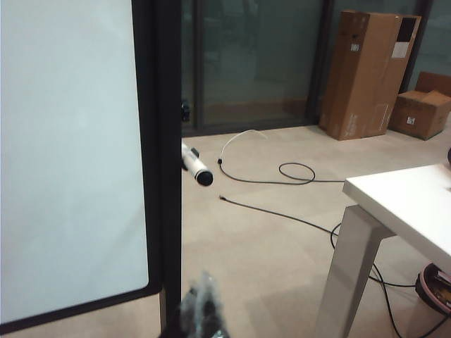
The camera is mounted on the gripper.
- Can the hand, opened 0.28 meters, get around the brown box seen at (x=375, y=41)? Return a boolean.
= false
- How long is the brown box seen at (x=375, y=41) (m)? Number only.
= 0.91
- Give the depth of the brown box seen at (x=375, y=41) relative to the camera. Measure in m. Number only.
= 2.24
